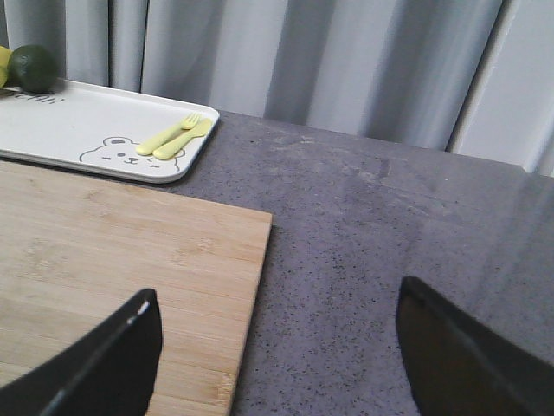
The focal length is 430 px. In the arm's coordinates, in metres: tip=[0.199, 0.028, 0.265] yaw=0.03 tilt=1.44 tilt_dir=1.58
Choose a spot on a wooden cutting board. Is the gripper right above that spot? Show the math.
Wooden cutting board: at (85, 242)
Where the gripper would land: below the image
Offset right in the image ≈ -0.146 m
Offset up in the image ≈ 0.207 m
Image right, in the arm's axes = (cos(yaw), sin(yaw)) = (cos(0.03), sin(0.03)) = (1.000, 0.030)
Image up, in the arm's axes = (-sin(yaw), cos(yaw)) = (-0.030, 1.000)
Move = offset right · image right + offset up · image up = -0.146 · (1.000, 0.030) + 0.207 · (-0.030, 1.000) = (-0.152, 0.203) m
Goal = tip + move = (0.199, 0.028) + (-0.152, 0.203) = (0.047, 0.231) m
Distance to move = √((-0.152)² + 0.203²) = 0.254 m
Lined up (within 0.02 m)? 0.254 ≥ 0.02, so no
